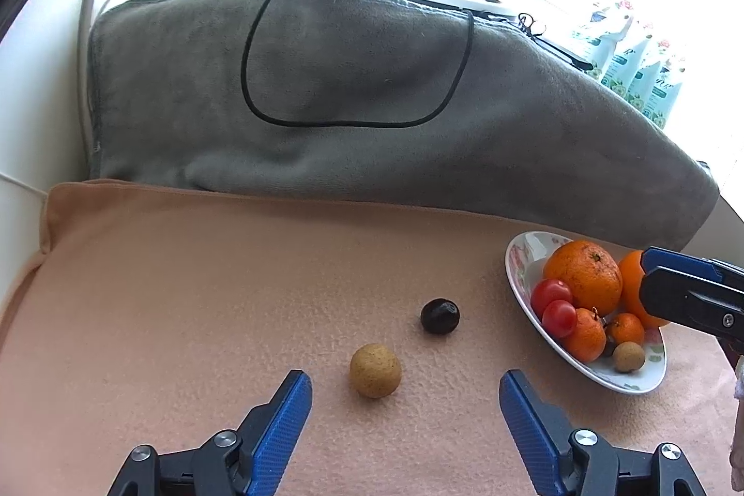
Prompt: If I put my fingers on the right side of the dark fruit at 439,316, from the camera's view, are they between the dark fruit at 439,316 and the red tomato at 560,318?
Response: yes

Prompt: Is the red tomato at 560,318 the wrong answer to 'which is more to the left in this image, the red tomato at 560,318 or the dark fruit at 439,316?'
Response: yes

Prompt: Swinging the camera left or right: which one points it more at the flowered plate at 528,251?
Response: right

